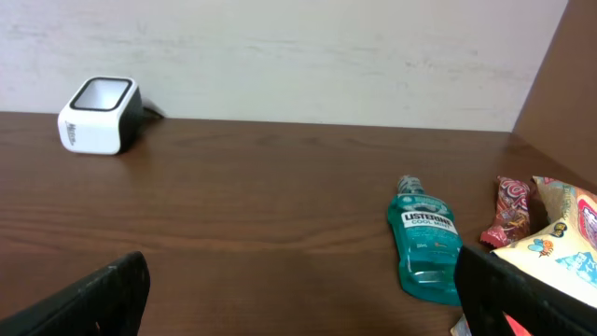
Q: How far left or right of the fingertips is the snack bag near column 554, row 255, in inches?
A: About 9.1 in to the right.
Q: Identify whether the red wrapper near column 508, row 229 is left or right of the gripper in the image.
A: right
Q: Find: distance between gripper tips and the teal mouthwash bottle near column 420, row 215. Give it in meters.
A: 0.281 m away.
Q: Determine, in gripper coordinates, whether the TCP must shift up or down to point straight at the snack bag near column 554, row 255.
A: To aim directly at the snack bag near column 554, row 255, the end effector must shift, in its own frame, down.
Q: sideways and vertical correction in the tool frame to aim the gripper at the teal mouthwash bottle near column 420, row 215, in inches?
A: Shift 5.4 in to the right and 4.7 in down.
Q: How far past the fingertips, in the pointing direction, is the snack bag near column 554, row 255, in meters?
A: 0.141 m from the fingertips.
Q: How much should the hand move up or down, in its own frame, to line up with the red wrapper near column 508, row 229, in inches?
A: The up/down move of the end effector in its own frame that lines it up with the red wrapper near column 508, row 229 is 5.4 in down.
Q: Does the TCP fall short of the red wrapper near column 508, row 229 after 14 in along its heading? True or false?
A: False.
